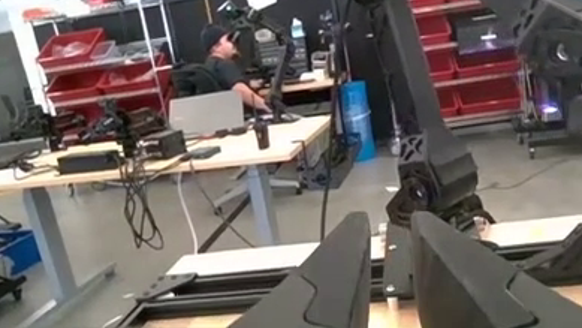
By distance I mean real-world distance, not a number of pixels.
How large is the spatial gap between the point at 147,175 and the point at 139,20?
3.306 metres

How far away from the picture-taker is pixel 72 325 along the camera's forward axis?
8.051 ft

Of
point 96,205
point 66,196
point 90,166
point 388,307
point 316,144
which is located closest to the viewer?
point 388,307

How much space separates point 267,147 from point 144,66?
3.189 m

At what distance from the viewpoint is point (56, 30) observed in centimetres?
493.4

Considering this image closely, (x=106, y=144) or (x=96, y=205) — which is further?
(x=96, y=205)

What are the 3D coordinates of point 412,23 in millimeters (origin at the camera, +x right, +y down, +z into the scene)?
(129, -149, 499)

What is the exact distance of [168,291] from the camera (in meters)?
0.648

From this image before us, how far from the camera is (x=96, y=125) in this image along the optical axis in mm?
2103

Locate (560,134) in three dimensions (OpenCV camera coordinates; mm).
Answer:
(2072, -229, 3500)

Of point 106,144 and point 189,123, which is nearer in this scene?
point 106,144

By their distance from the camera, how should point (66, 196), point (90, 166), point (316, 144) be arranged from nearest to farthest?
point (90, 166) < point (316, 144) < point (66, 196)

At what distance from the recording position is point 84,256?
3.276 meters

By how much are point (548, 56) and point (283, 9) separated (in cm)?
427.0

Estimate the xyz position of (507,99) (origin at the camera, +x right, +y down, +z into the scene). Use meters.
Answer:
(1.788, -0.530, 3.796)

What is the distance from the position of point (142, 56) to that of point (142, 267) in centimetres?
237.6

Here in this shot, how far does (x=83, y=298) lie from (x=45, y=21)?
325.8 cm

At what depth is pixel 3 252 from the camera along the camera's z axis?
9.608 ft

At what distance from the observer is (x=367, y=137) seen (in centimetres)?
380.2

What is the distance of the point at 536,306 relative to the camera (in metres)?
0.062

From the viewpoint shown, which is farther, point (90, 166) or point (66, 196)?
point (66, 196)

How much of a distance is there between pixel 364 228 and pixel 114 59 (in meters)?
4.942

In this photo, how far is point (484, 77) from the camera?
3757mm
